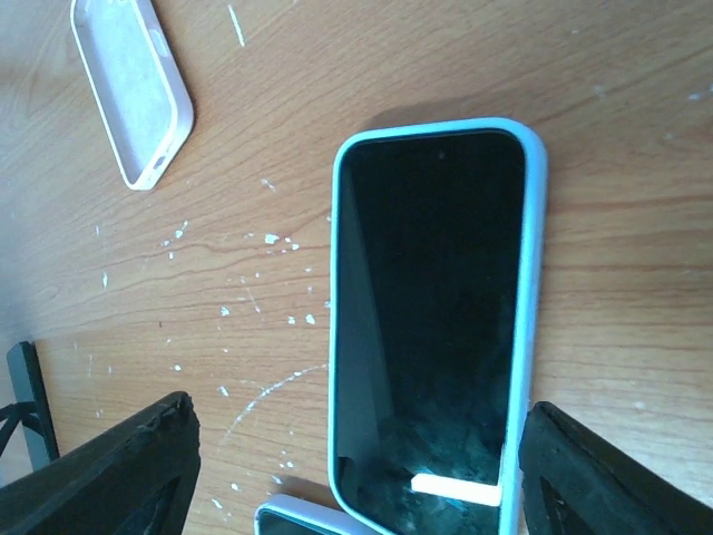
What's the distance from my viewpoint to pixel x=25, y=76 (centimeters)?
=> 39.4 centimeters
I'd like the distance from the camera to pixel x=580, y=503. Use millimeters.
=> 67 millimeters
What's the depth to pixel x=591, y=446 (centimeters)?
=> 6.8 centimeters
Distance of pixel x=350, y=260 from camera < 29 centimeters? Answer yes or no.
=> yes
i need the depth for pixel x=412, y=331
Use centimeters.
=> 15.0 centimeters
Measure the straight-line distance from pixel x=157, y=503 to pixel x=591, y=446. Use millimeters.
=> 77 millimeters
